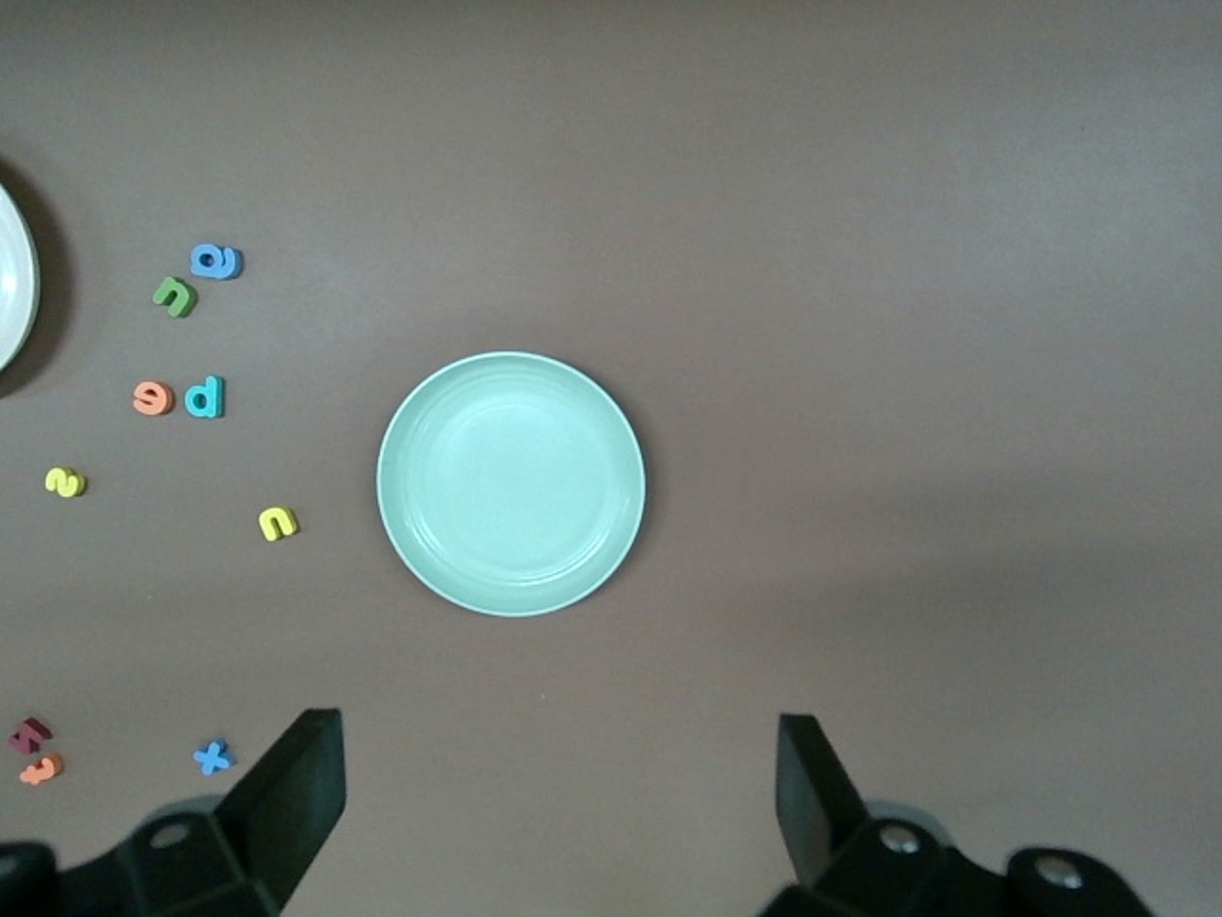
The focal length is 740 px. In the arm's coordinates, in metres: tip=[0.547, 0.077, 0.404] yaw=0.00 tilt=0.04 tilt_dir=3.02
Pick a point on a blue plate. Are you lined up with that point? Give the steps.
Blue plate: pixel (510, 469)
Going straight down, the gripper lands at: (615, 482)
Error right in the picture ≈ -0.080 m
Error up in the picture ≈ 0.010 m
Picture right, in the arm's axes = (cos(yaw), sin(yaw)) = (cos(0.00), sin(0.00)) = (1.000, 0.000)
Picture up, in the arm's axes = (-sin(yaw), cos(yaw)) = (0.000, 1.000)
Move = error right × picture right + error up × picture up = -0.080 × (1.000, 0.000) + 0.010 × (0.000, 1.000) = (-0.080, 0.010) m
Goal = tip + move = (0.547, 0.077) + (-0.080, 0.010) = (0.467, 0.087) m
Length of the move = √((-0.080)² + 0.010²) = 0.081 m
Lined up (within 0.02 m)? 0.081 ≥ 0.02, so no
